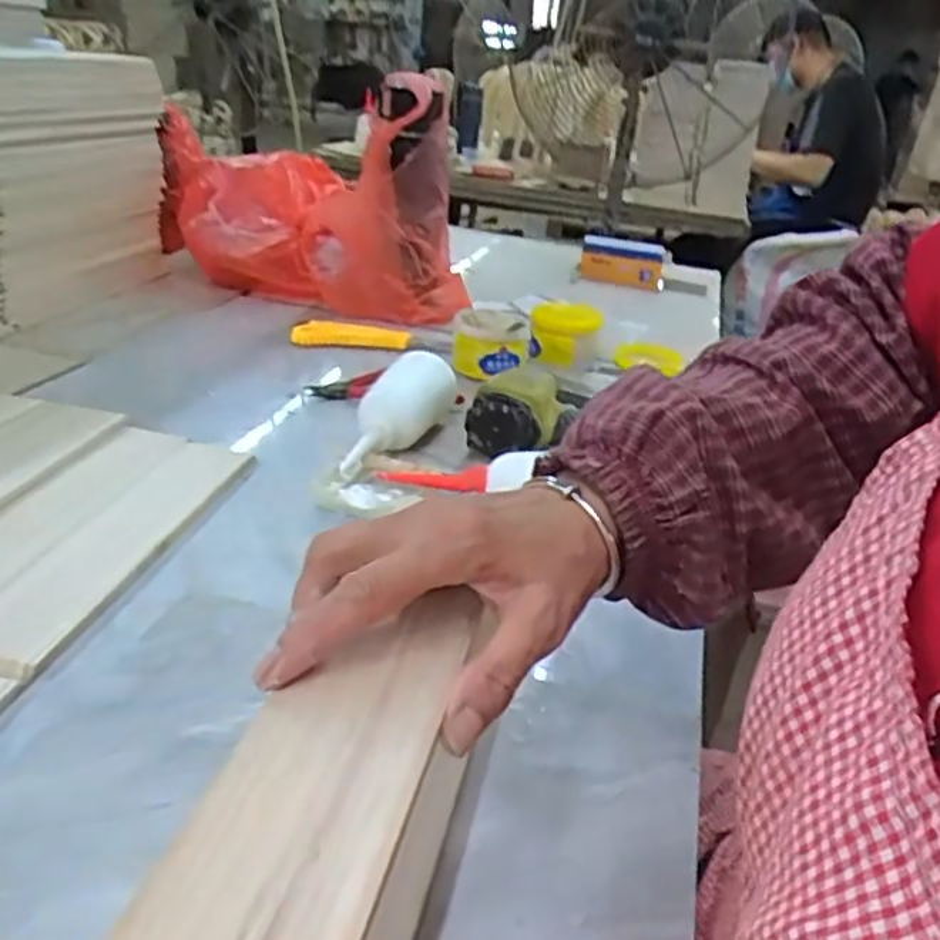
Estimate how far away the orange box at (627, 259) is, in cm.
132.3
